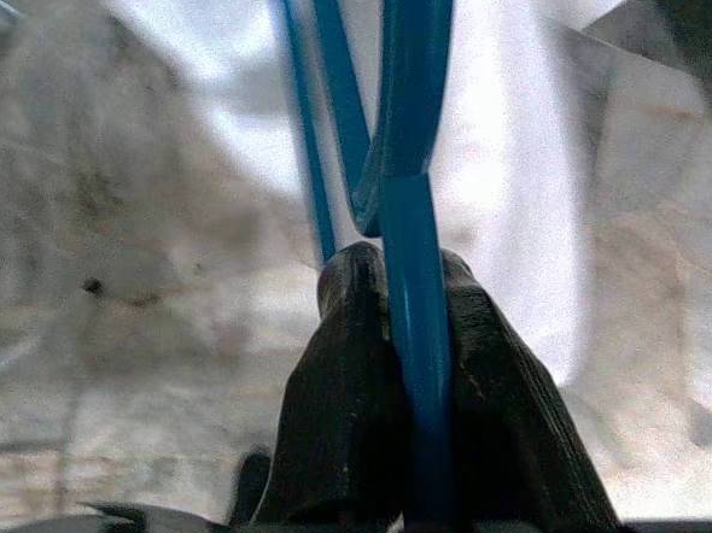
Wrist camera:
how much farther the spot at pixel <158, 491> is than the spot at pixel <594, 385>:
14 centimeters
how much farther the spot at pixel <17, 223> is than the spot at pixel <688, 270>:
49 centimeters
how much farther the spot at pixel <68, 150> is than the spot at pixel <256, 241>:
27 centimeters
real distance the spot at pixel <594, 385> to the spot at pixel <256, 241>:
59 centimeters
the spot at pixel <355, 132> z-depth:
11 centimeters
